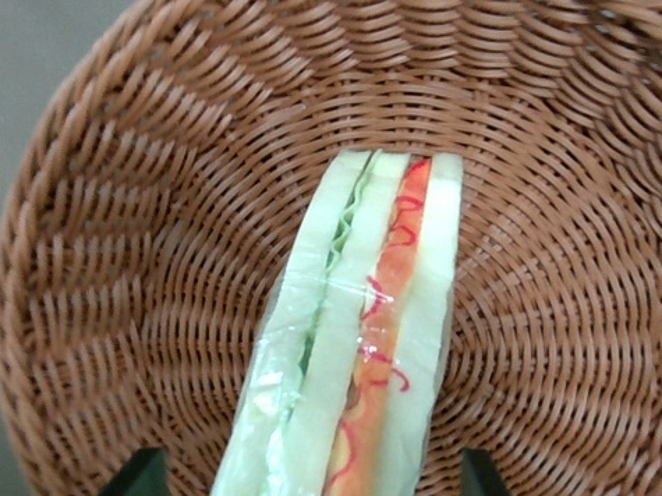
The straight-line distance between the gripper tips and the basket near <605, 226> is 0.140 m.
